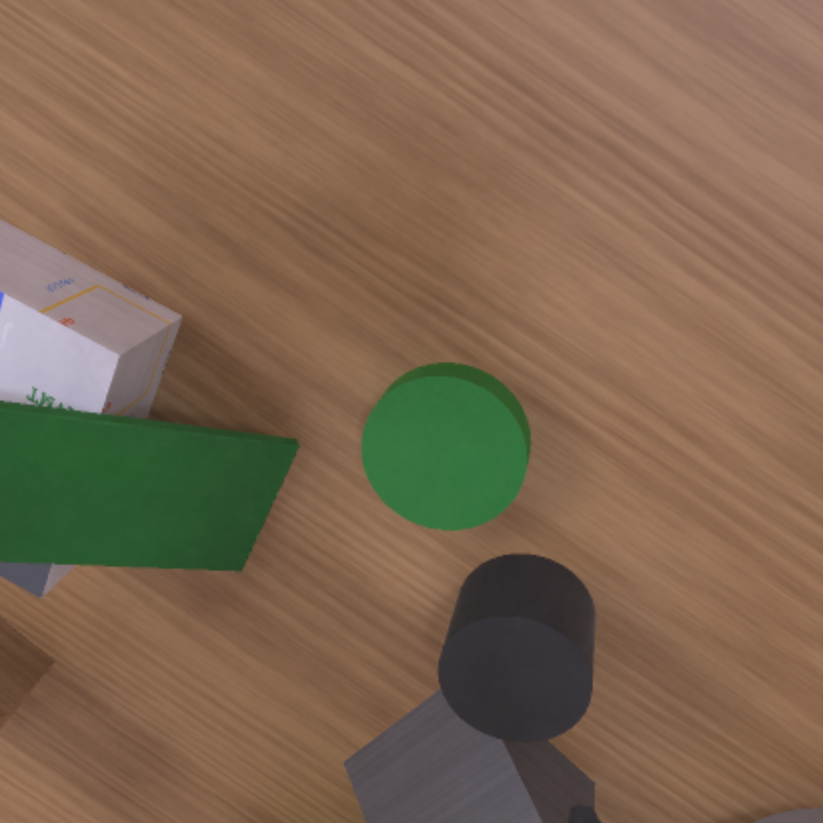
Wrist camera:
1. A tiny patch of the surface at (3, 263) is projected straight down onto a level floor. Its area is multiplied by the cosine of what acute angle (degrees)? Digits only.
90
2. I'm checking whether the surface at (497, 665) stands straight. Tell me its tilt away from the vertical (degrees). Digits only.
90
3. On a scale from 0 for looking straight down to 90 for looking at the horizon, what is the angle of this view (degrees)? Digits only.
24
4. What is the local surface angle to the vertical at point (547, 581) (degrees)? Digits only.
0
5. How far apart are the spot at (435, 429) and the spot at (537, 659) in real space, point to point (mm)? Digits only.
62
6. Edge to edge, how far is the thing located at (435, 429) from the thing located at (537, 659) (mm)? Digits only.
15
